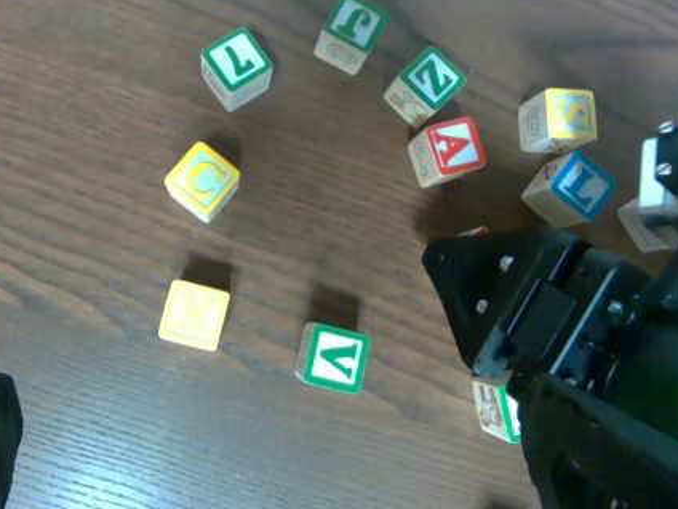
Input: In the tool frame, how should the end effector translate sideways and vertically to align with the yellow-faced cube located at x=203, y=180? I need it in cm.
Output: Move 3.2 cm left and 2.9 cm down.
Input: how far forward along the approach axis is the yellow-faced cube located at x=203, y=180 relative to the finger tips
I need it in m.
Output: 0.185 m along the approach axis.
